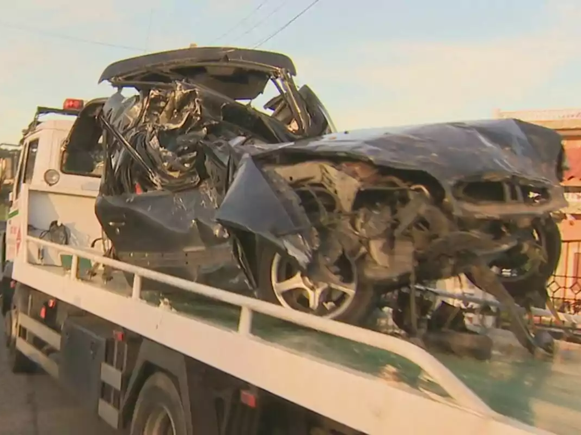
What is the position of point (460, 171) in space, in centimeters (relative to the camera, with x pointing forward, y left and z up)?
(382, -85, 23)

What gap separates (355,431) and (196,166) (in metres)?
2.97

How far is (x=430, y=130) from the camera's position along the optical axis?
13.6 ft

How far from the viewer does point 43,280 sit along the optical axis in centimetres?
758

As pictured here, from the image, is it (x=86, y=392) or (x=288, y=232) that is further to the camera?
(x=86, y=392)

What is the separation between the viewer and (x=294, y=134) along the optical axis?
20.0 ft

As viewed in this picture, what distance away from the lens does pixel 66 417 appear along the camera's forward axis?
7308 mm

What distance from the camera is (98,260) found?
5.95 meters

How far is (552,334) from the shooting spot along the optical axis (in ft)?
16.7

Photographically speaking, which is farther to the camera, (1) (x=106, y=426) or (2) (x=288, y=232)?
(1) (x=106, y=426)

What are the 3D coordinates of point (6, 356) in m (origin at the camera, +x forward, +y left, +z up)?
(10.08, 3.72, -1.82)

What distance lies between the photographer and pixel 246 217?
4136 millimetres

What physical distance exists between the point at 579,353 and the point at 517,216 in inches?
51.1

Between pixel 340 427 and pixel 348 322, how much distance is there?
0.82m

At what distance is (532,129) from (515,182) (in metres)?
0.77

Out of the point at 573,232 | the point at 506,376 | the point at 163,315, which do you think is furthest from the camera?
the point at 573,232

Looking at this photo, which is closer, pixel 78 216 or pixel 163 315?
pixel 163 315

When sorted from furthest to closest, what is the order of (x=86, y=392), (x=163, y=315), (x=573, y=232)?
1. (x=573, y=232)
2. (x=86, y=392)
3. (x=163, y=315)

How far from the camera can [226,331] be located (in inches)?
162

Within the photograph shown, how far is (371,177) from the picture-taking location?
394 cm

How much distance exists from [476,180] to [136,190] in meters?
3.52

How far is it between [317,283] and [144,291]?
7.09ft

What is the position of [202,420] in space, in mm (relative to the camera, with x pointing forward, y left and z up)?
(4253, 489, -1127)
